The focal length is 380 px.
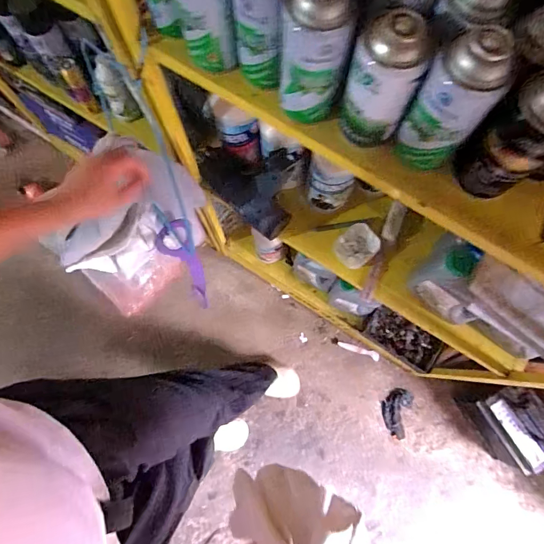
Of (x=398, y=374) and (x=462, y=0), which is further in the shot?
(x=398, y=374)

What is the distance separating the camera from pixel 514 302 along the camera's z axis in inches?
20.86

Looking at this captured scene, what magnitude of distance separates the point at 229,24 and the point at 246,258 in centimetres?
88.9

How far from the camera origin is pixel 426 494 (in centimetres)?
119.9

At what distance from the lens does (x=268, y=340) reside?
53.03 inches

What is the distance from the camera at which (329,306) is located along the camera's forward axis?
1.235 metres

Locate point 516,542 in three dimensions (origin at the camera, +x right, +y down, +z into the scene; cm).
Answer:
(76.0, 84.1, 118.9)

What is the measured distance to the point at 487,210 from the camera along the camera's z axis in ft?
1.353

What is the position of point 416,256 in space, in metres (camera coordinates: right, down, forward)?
(0.311, -0.033, 0.820)

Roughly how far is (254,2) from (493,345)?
0.719m

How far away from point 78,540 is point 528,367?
2.536 feet

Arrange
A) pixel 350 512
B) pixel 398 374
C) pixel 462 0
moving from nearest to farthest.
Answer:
pixel 462 0, pixel 350 512, pixel 398 374

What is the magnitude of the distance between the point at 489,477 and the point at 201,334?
105.2 centimetres

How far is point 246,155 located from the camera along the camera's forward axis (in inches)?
30.55

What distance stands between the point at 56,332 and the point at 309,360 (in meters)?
0.915

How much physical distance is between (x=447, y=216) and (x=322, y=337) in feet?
3.153

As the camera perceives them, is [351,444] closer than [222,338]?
Yes

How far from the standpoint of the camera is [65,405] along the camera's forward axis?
0.477m

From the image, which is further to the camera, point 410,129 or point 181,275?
point 181,275

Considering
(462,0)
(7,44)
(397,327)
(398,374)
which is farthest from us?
(398,374)

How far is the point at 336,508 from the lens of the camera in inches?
14.60

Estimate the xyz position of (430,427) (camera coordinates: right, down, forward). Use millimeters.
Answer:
(518, 509, 1250)

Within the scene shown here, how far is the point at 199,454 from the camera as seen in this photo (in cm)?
96.3
